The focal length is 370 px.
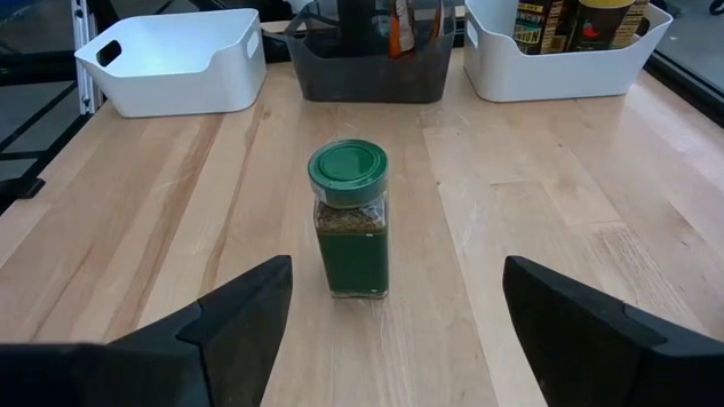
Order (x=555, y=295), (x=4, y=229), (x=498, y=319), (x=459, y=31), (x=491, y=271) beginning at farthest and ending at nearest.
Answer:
(x=459, y=31) → (x=4, y=229) → (x=491, y=271) → (x=498, y=319) → (x=555, y=295)

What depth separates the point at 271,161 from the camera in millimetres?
387

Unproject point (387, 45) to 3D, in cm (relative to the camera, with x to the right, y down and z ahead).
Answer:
(2.8, -17.7, 41.5)

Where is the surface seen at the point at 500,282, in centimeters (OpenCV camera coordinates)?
(9.9, 5.7, 26.4)

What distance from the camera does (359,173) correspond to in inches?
7.78

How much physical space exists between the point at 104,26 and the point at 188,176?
12.03 inches

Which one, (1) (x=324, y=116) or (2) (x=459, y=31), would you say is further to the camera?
(2) (x=459, y=31)

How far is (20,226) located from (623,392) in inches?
17.92

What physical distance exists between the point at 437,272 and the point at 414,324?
4.5cm

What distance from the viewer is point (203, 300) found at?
0.08 meters

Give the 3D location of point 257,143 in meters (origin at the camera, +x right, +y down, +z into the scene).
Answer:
(-0.116, -0.067, 0.414)

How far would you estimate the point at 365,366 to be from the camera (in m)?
0.23

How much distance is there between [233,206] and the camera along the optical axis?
34.2cm

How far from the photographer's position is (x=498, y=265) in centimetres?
27.5

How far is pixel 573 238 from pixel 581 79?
0.744ft

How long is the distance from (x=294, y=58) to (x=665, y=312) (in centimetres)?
41.9

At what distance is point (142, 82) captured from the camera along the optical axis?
1.416ft

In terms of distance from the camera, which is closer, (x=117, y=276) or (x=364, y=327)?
(x=364, y=327)

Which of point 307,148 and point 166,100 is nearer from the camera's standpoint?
point 307,148

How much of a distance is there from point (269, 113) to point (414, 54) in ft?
0.61

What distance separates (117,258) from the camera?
305 millimetres

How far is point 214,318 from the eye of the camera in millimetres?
68

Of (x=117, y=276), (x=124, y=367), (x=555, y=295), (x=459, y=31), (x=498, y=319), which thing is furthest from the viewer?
(x=459, y=31)
